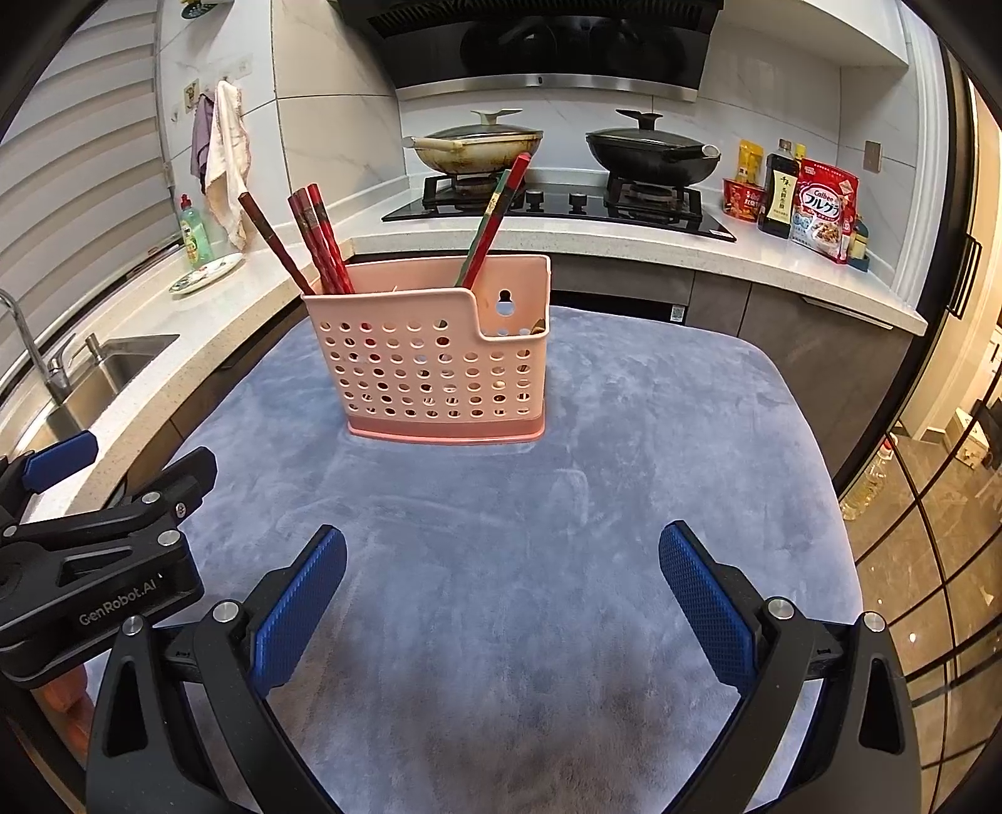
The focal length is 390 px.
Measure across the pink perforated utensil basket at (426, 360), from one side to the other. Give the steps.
Actual span ≈ 15.9 cm
Edges: (426, 257), (431, 443)
Span in the image = √((431 − 426)² + (443 − 257)²) = 186 px
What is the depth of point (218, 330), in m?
0.431
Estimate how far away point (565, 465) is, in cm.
31.8
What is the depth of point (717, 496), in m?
0.284
